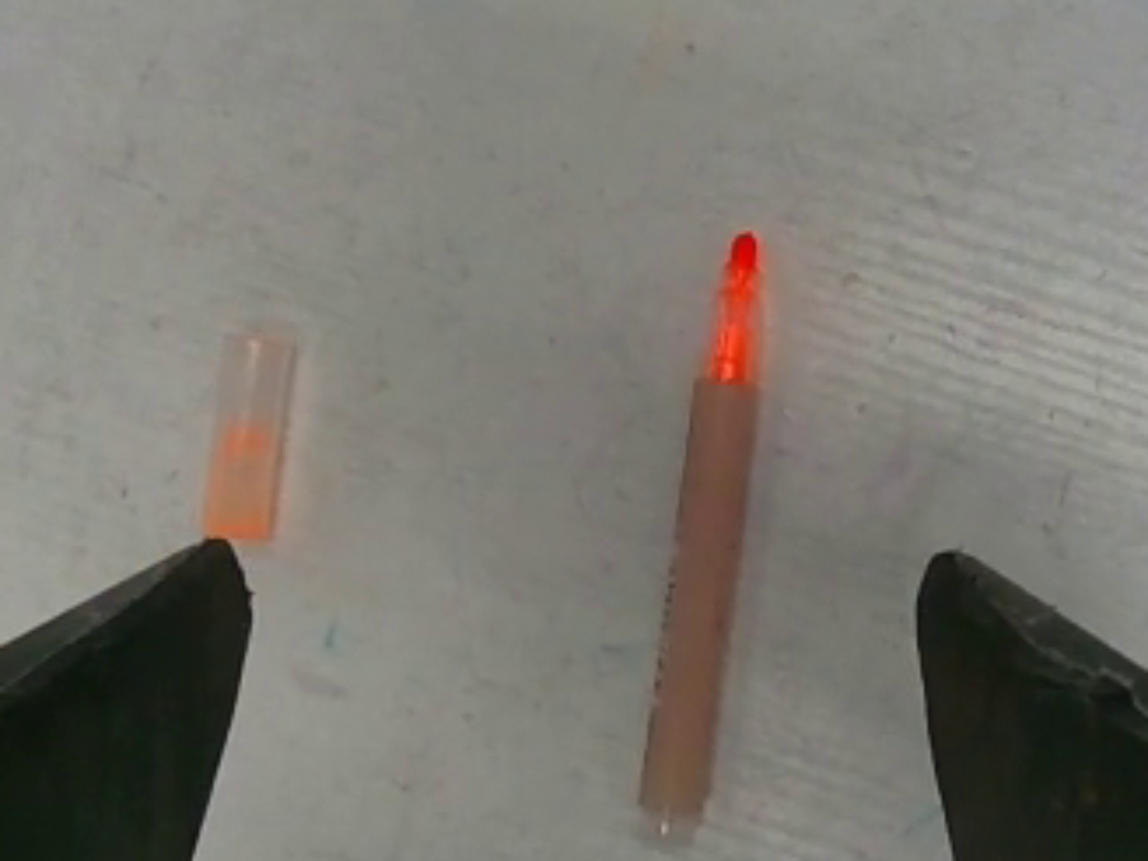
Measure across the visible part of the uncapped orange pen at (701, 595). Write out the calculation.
Real size ≈ 10.7 cm
Edges: (670, 834), (749, 234)
Apparent size = √((749 − 670)² + (834 − 234)²) = 605 px
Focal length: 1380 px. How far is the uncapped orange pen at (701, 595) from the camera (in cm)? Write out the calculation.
Distance from the camera = focal length × real size ÷ apparent size = 1380 × 10.7 ÷ 605 = 24.4 cm
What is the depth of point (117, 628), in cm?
11.7
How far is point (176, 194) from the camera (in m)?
0.27
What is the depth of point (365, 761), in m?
0.26
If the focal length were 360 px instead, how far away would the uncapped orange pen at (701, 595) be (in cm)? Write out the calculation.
Distance from the camera = focal length × real size ÷ apparent size = 360 × 10.7 ÷ 605 = 6.4 cm
